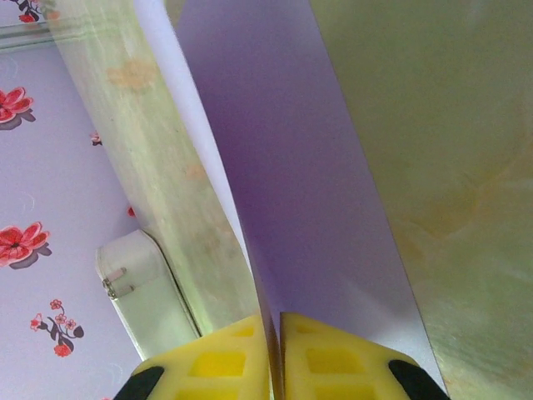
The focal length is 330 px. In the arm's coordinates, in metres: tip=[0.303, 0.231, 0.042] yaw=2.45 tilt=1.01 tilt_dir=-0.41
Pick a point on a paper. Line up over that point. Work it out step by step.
Paper: pixel (291, 167)
Going straight down, the gripper lands at: (349, 279)
Gap right in the picture ~ -0.030 m
Gap up in the picture ~ 0.028 m
Picture right, in the arm's axes = (cos(yaw), sin(yaw)) = (cos(2.45), sin(2.45)) = (-0.770, 0.638)
Picture up, in the arm's axes = (-sin(yaw), cos(yaw)) = (-0.638, -0.770)
Move = gap right * picture right + gap up * picture up = -0.030 * (-0.770, 0.638) + 0.028 * (-0.638, -0.770) = (0.005, -0.041) m
New position = tip + move = (0.303, 0.231) + (0.005, -0.041) = (0.308, 0.190) m
Length of the move = sqrt(0.005**2 + (-0.041)**2) = 0.041 m
Lined up already (within 0.02 m)? 0.041 >= 0.02, so no
